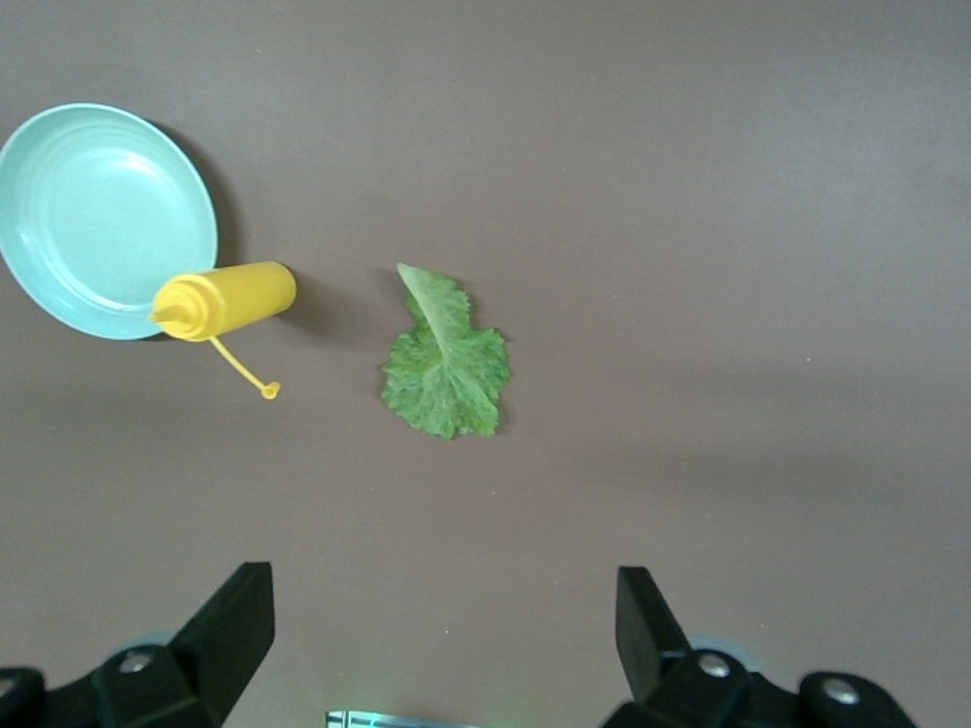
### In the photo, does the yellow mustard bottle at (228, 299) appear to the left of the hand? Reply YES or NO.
YES

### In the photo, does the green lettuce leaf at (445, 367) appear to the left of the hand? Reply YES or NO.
YES

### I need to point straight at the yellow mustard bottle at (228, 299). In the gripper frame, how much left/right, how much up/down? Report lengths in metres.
left 0.171 metres, up 0.078 metres

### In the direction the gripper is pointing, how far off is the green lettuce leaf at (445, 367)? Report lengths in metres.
0.364 metres

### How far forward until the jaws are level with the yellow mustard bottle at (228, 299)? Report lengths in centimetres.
26.1 centimetres

